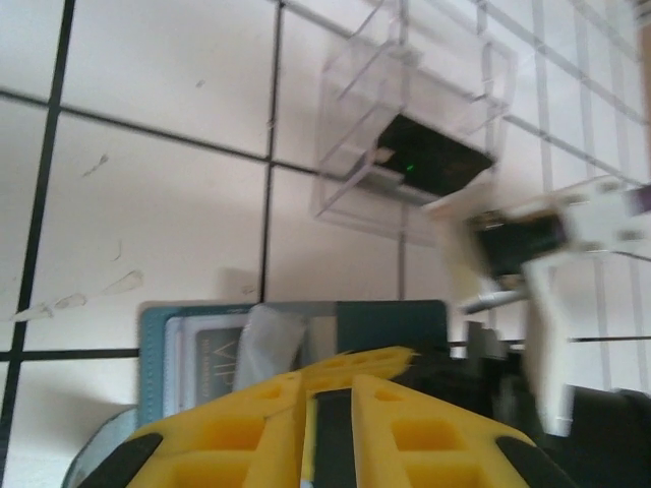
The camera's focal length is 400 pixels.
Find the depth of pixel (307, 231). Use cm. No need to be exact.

The depth is 23 cm.

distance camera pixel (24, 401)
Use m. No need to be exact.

0.15 m, roughly.

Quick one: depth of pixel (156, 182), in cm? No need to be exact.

The depth is 18 cm.

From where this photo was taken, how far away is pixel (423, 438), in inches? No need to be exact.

The camera is 3 in from pixel (423, 438).

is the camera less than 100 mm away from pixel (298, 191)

no

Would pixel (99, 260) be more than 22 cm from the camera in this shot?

no

